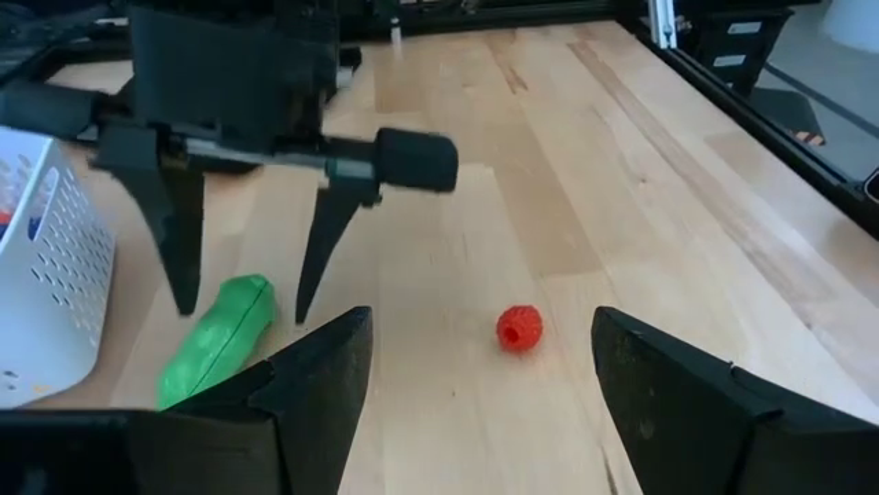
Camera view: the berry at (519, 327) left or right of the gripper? right
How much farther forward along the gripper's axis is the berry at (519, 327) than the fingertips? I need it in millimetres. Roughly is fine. 106 millimeters
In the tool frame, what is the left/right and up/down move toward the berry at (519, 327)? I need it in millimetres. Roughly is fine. 29 millimeters to the right, 60 millimeters down
